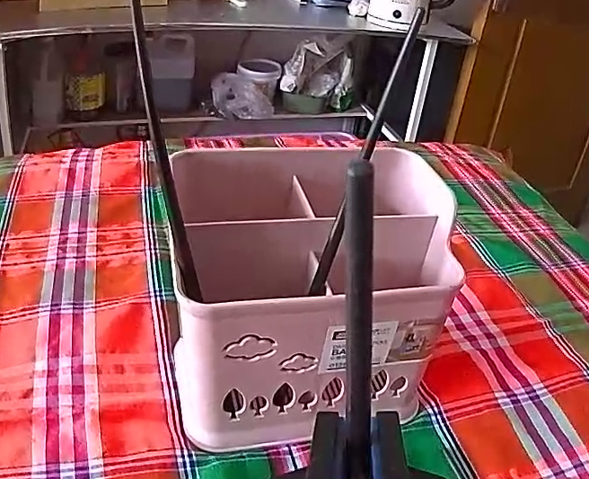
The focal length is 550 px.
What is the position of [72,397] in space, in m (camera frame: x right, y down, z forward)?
(-0.140, 0.094, 0.314)

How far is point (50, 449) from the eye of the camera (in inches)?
11.02

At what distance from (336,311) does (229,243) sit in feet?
0.21

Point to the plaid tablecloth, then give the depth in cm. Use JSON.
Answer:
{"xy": [9, 421], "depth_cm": 29.0}

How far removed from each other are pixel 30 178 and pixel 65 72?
972 mm

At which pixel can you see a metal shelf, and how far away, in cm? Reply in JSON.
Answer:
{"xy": [224, 16], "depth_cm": 116.8}

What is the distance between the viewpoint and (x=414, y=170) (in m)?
0.32

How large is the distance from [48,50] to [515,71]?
1.26 m

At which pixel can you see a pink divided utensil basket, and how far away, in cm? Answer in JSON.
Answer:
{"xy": [314, 286], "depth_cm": 27.5}

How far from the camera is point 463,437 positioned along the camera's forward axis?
1.050ft

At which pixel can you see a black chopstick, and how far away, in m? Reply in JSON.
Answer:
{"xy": [359, 304], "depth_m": 0.103}

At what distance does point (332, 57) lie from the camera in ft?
5.06

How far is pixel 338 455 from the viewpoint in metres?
0.10

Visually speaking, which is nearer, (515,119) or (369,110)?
(515,119)

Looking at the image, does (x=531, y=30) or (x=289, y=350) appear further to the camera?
(x=531, y=30)

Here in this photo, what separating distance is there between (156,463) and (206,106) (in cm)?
134.7

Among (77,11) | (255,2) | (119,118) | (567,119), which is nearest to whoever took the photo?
(77,11)

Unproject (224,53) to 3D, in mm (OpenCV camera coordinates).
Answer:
(-215, -545, 1553)

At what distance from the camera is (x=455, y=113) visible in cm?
143.6

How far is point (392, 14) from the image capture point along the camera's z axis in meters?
1.21

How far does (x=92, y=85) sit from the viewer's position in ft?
4.54
